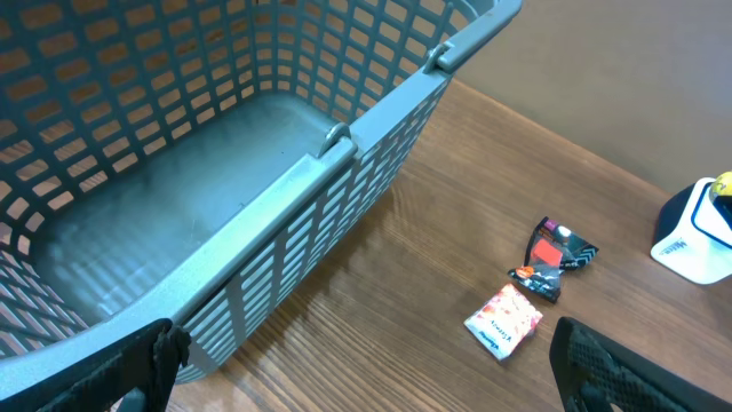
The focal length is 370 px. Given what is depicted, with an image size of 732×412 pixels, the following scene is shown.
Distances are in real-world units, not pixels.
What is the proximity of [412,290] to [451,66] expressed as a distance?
0.285 meters

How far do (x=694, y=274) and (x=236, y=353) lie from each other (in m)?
0.609

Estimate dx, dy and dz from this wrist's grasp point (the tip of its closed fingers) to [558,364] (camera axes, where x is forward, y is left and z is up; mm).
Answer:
(-3, -49, -6)

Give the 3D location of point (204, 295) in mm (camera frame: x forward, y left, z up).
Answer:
(119, 52, -28)

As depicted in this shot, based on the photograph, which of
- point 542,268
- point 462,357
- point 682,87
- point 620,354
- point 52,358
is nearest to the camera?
point 620,354

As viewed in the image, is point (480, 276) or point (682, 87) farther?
point (682, 87)

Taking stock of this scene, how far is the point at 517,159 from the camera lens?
604 millimetres

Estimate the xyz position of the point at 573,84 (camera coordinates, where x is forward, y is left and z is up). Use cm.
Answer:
(61.3, -34.5, 20.5)

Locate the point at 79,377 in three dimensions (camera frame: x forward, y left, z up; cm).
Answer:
(6.5, 5.1, -3.0)

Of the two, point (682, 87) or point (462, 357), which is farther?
point (682, 87)

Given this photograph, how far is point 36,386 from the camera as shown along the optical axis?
2.46 inches

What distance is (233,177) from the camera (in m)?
0.457

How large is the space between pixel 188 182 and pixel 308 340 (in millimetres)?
234

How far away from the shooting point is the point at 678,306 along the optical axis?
1.631 feet

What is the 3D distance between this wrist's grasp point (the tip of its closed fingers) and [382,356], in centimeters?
31.8

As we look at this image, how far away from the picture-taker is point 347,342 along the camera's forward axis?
15.32 inches

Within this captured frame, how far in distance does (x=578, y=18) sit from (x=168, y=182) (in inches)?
24.32

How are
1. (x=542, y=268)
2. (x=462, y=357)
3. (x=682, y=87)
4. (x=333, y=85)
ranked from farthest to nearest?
1. (x=682, y=87)
2. (x=333, y=85)
3. (x=542, y=268)
4. (x=462, y=357)

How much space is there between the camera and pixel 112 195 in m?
0.414

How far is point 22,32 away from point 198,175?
0.203m

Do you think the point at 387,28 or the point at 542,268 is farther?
the point at 542,268

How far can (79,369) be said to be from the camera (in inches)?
2.66

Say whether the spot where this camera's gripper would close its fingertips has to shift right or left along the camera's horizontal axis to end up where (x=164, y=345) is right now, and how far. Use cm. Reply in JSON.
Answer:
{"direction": "left", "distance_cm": 4.8}

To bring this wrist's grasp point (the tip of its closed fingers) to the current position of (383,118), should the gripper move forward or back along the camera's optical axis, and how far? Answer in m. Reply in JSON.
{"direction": "forward", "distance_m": 0.092}

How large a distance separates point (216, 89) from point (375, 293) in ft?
1.113

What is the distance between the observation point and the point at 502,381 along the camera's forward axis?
39.7 centimetres

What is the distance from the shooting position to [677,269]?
52.3 centimetres
